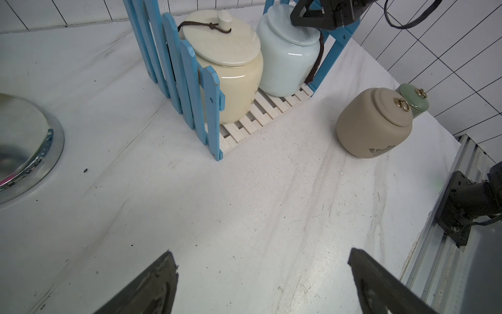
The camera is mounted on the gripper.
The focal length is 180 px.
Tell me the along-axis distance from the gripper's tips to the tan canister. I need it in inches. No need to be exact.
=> 10 inches.
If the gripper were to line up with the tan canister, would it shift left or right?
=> Right.
